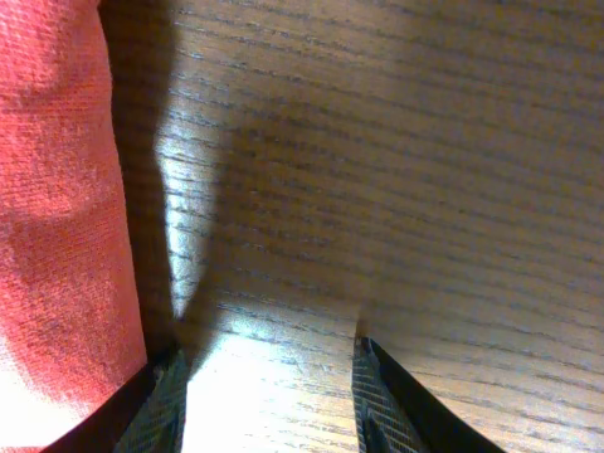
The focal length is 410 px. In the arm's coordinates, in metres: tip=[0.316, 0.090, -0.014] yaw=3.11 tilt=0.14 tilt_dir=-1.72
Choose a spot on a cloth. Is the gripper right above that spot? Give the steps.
Cloth: at (5, 340)
Spot straight below the gripper: (264, 371)
Error right in the image ≈ -0.050 m
Error up in the image ≈ 0.016 m
Image right, in the arm's axes = (cos(yaw), sin(yaw)) = (cos(3.11), sin(3.11)) = (-1.000, 0.032)
Image up, in the arm's axes = (-sin(yaw), cos(yaw)) = (-0.032, -1.000)
Move = error right * image right + error up * image up = -0.050 * (-1.000, 0.032) + 0.016 * (-0.032, -1.000) = (0.049, -0.018) m
Goal = tip + move = (0.316, 0.090) + (0.049, -0.018) = (0.365, 0.072) m
Length of the move = sqrt(0.049^2 + (-0.018)^2) = 0.052 m
Lined up (within 0.02 m)? 0.052 >= 0.02, so no
